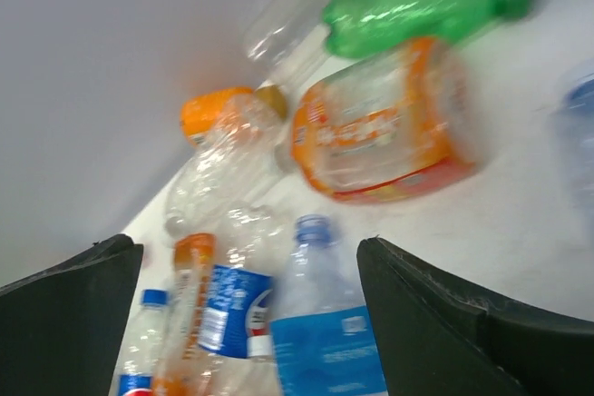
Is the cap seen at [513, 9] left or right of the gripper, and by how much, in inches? 8.1 to the right
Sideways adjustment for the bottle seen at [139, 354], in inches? 4.9 to the left
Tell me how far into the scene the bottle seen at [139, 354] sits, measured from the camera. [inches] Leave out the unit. 16.9
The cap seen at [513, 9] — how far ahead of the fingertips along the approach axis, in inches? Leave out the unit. 8.8
